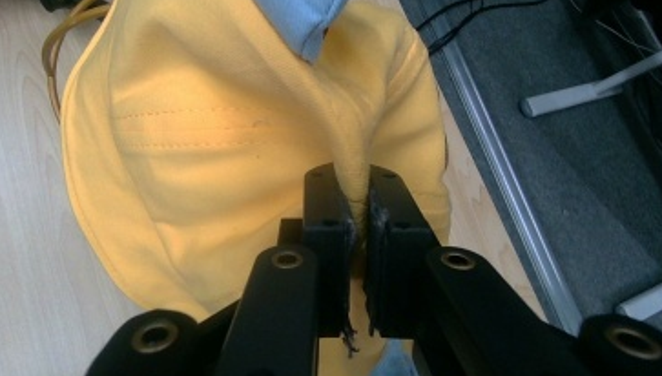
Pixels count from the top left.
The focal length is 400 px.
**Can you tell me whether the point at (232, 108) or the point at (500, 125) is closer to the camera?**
The point at (232, 108).

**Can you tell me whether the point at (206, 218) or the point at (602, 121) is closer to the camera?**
The point at (206, 218).

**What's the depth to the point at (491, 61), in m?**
Roughly 1.44 m.

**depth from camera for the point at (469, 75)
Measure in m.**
Roughly 1.39 m.

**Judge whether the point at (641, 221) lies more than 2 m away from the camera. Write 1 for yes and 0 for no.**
0

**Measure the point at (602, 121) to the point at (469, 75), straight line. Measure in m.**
Roughly 0.59 m.

